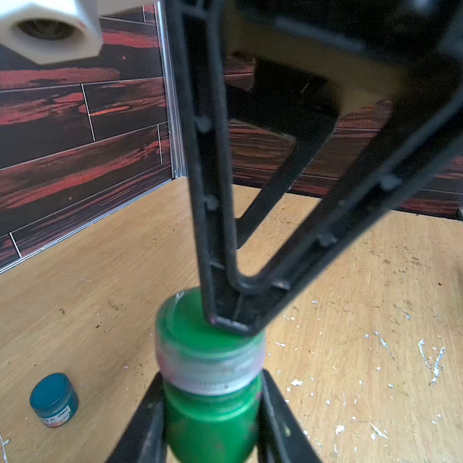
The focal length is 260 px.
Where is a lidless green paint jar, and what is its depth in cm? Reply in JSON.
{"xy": [210, 360], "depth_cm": 6.4}
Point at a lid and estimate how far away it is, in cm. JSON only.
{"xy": [53, 386], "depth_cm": 24.2}
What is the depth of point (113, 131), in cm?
61.8
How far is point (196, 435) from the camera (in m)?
0.070
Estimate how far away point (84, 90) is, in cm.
53.5
